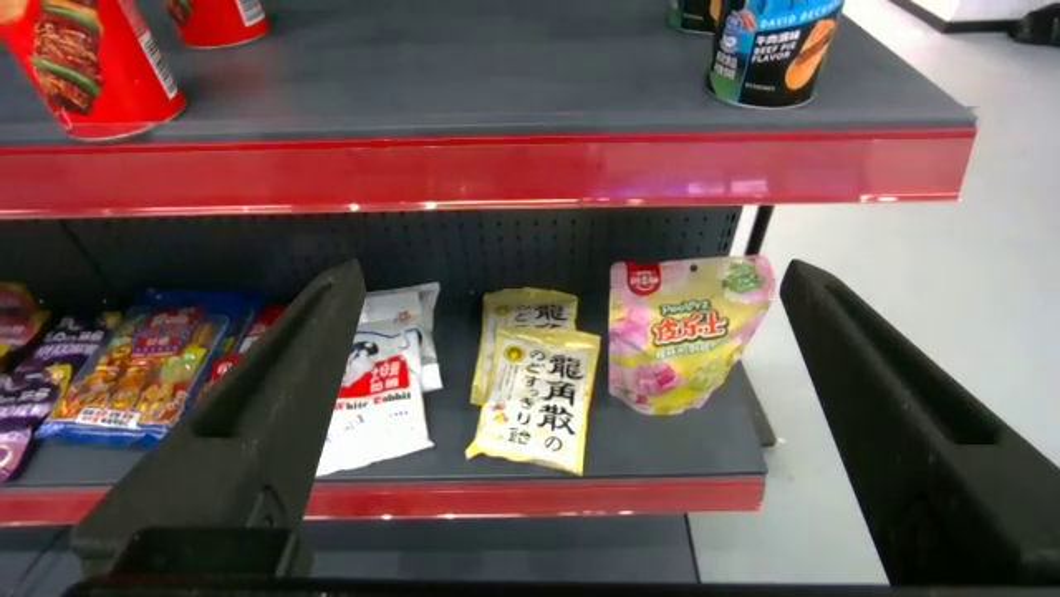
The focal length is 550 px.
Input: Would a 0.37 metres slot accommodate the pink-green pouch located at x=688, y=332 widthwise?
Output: Yep.
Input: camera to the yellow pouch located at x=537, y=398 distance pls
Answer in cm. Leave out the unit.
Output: 65.1
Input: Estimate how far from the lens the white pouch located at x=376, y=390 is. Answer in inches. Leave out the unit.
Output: 25.5
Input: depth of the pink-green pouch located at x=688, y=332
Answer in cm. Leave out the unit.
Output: 58.5
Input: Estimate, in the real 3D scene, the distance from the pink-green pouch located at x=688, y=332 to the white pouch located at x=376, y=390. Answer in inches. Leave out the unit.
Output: 14.3
